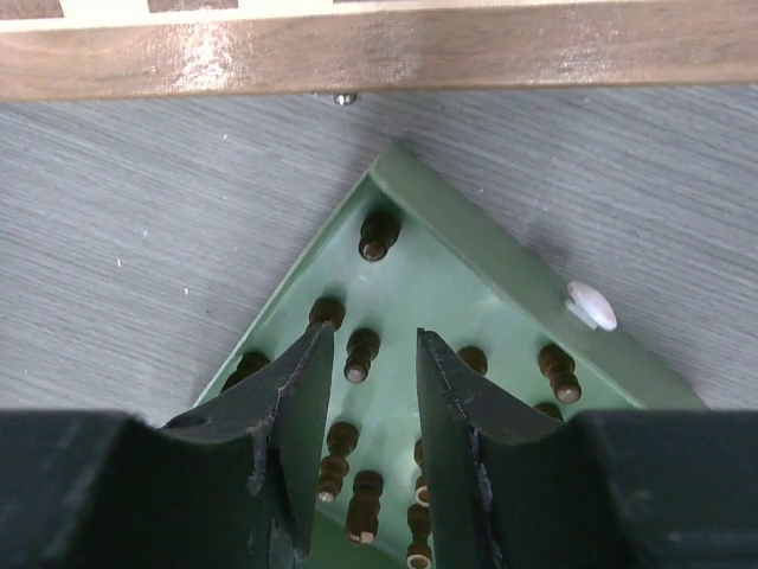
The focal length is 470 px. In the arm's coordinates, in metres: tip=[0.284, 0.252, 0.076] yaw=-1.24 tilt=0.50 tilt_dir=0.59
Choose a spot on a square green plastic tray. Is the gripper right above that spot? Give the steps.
Square green plastic tray: at (456, 277)
Spot straight below the gripper: (394, 272)
Gap right in the picture ~ 0.027 m
Gap up in the picture ~ -0.001 m
Picture right, in the arm's axes = (cos(yaw), sin(yaw)) = (cos(-1.24), sin(-1.24)) = (0.325, -0.946)
Picture up, in the arm's axes = (-sin(yaw), cos(yaw)) = (0.946, 0.325)
Move = gap right * picture right + gap up * picture up = 0.027 * (0.325, -0.946) + (-0.001) * (0.946, 0.325) = (0.008, -0.026) m
New position = tip + move = (0.284, 0.252) + (0.008, -0.026) = (0.292, 0.226) m
Distance to move = sqrt(0.008**2 + (-0.026)**2) = 0.027 m
Lined up (within 0.02 m)? 0.027 >= 0.02, so no
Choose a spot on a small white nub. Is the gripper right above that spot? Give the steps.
Small white nub: at (590, 307)
Spot straight below the gripper: (394, 272)
Gap right in the picture ~ 0.071 m
Gap up in the picture ~ 0.007 m (as if seen from straight overhead; perspective puts the point's pixel below the landing spot)
Picture right, in the arm's axes = (cos(yaw), sin(yaw)) = (cos(-1.24), sin(-1.24)) = (0.325, -0.946)
Picture up, in the arm's axes = (-sin(yaw), cos(yaw)) = (0.946, 0.325)
Move = gap right * picture right + gap up * picture up = 0.071 * (0.325, -0.946) + 0.007 * (0.946, 0.325) = (0.030, -0.065) m
New position = tip + move = (0.284, 0.252) + (0.030, -0.065) = (0.314, 0.187) m
Distance to move = sqrt(0.030**2 + (-0.065)**2) = 0.072 m
Lined up (within 0.02 m)? 0.072 >= 0.02, so no
